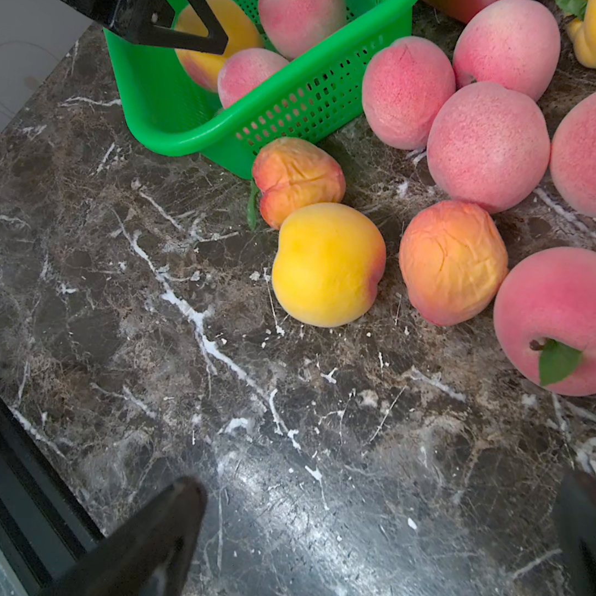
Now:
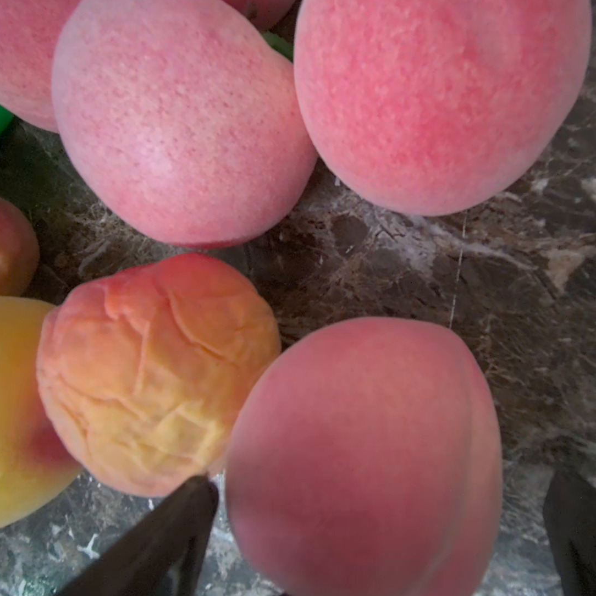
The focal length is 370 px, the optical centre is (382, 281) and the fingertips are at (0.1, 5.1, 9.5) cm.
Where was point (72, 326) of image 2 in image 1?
[451, 211]
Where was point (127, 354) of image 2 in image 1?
[476, 228]
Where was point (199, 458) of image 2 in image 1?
[478, 294]
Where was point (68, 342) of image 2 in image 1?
[451, 216]
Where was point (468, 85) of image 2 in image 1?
out of view
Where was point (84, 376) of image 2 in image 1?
[457, 231]
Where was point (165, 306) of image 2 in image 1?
[486, 217]
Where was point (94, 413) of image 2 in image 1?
[455, 248]
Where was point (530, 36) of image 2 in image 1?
out of view
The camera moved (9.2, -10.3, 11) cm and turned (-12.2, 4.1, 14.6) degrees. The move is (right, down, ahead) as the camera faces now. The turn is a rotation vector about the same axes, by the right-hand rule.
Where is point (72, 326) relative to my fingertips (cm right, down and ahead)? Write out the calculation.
In image 1: (451, 211)
Lens distortion: small
With the camera's turn undone = (451, 211) rotated by (12.2, -4.1, -14.6) degrees = (397, 113)
Parallax in x = 397 − 72 = 325 px
Pixels from centre = 397 − 382 = 15 px
Depth = (focal length × move right − pixels from centre × move ahead) ÷ parallax = (370 × 9.2 − 15 × 11) ÷ 325 = (3404 − 165) ÷ 325 = 3239 ÷ 325 = 10.0 cm
Right of the camera = (x − centre x) × depth ÷ focal length = (72 − 382) × 10.0 ÷ 370 = -8.4 cm
Down from the camera = (y − centre y) × depth ÷ focal length = (326 − 281) × 10.0 ÷ 370 = 1.2 cm
Offset = (right, down, depth) − fingertips = (-8.4, 1.2, 10.0) − (0.1, 5.1, 9.5) = (-8.5, -3.9, 0.5) cm
Between the fingers? no
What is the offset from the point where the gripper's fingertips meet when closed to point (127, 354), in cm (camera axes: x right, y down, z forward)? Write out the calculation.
In image 1: (476, 228)
Lens distortion: small
With the camera's turn undone = (476, 228) rotated by (12.2, -4.1, -14.6) degrees = (426, 126)
Parallax in x = 426 − 127 = 299 px
Pixels from centre = 426 − 382 = 44 px
Depth = (focal length × move right − pixels from centre × move ahead) ÷ parallax = (370 × 9.2 − 44 × 11) ÷ 299 = (3404 − 484) ÷ 299 = 2920 ÷ 299 = 9.8 cm
Right of the camera = (x − centre x) × depth ÷ focal length = (127 − 382) × 9.8 ÷ 370 = -6.8 cm
Down from the camera = (y − centre y) × depth ÷ focal length = (354 − 281) × 9.8 ÷ 370 = 1.9 cm
Offset = (right, down, depth) − fingertips = (-6.8, 1.9, 9.8) − (0.1, 5.1, 9.5) = (-6.9, -3.2, 0.3) cm
Between the fingers? no
